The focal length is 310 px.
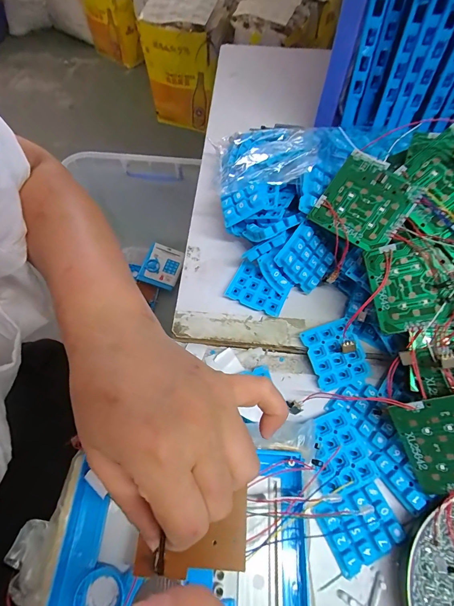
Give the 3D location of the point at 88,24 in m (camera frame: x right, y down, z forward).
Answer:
(-0.769, -1.538, 1.732)

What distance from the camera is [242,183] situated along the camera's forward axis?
321 mm

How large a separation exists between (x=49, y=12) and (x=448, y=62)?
240.2 centimetres

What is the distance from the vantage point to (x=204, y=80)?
1261mm

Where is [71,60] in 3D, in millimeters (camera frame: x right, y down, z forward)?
(-929, -1443, 1867)

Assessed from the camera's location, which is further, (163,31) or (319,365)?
(163,31)

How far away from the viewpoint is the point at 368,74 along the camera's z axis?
0.402 meters

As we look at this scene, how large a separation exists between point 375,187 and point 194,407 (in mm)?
244

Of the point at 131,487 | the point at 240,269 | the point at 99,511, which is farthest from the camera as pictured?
the point at 240,269

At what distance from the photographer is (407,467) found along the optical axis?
0.848ft

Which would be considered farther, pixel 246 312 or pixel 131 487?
pixel 246 312

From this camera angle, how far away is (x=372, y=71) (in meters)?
0.393

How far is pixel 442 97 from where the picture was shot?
14.85 inches

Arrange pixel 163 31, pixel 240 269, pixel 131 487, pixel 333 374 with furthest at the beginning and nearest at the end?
pixel 163 31
pixel 240 269
pixel 333 374
pixel 131 487

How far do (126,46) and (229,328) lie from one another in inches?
77.81

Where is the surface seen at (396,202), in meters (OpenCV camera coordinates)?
(0.144, -0.086, 0.268)

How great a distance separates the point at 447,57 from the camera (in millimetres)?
343

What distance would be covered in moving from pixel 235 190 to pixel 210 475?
0.852 feet

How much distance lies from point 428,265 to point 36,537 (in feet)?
1.201

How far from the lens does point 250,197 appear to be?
310 millimetres

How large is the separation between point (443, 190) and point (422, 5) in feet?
0.751

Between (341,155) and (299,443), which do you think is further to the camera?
(341,155)

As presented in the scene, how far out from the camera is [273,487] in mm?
238
